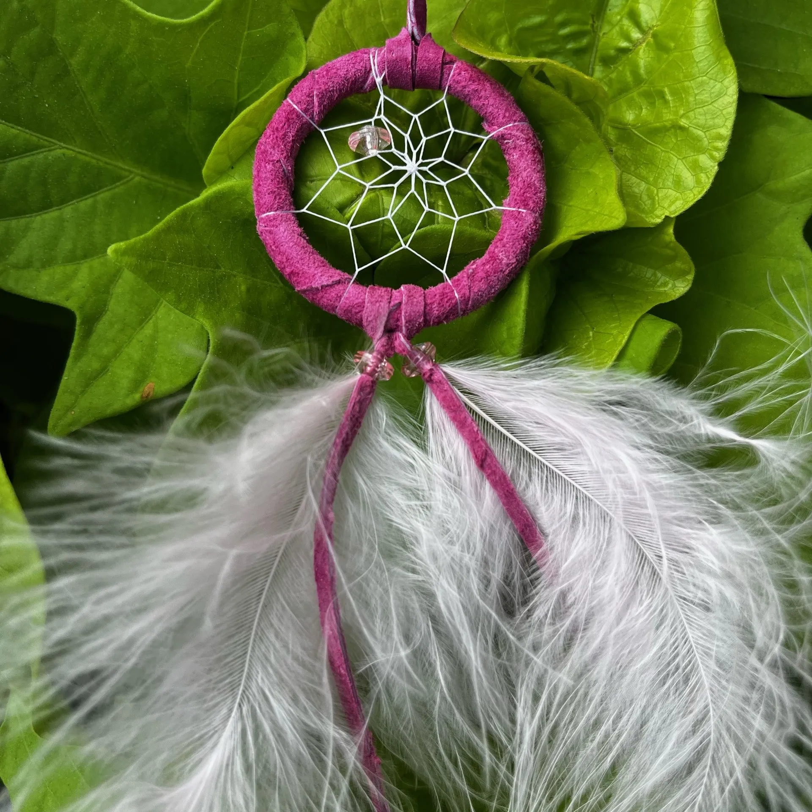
A straight line from the pink suede hoop at (407, 299) to the pink suede tassel strip at (476, 447) would be 1.4 inches long.
The straight-line distance between pixel (309, 50) and pixel (729, 433) is 5.3 inches.
A straight line from pixel (201, 464) to pixel (144, 634) would be 1.5 inches long.
The z-distance from the camera to the pink suede hoop at (407, 299) is 9.3 inches.
The pink suede tassel strip at (476, 447) appears at a camera distance of 9.5 inches.
The camera is separated from pixel (729, 433) by 10.1 inches.
